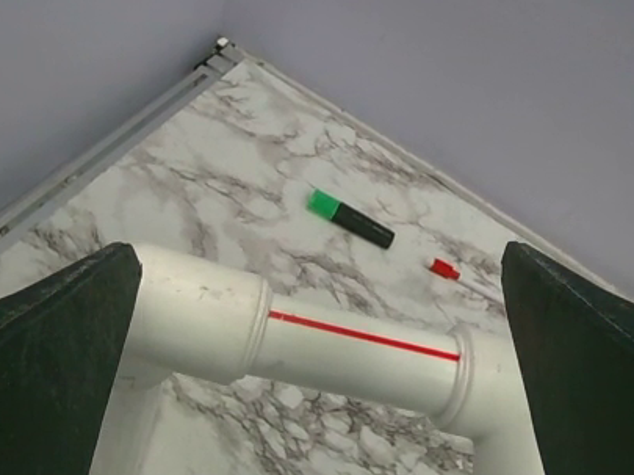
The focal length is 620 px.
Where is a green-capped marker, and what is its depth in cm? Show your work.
Position in the image: (323, 204)
Edges: (309, 198), (392, 239)
Size in pixels = sqrt((392 - 309)^2 + (239 - 198)^2) = 93 px
Real size: about 10.5 cm
Distance from the camera = focal length * real size / size in pixels = 620 * 10.5 / 93 = 70.0 cm
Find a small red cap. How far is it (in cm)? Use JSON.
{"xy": [439, 267], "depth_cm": 69.8}
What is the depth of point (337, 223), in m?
0.697
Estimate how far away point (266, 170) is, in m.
0.714
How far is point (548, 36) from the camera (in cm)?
62.8
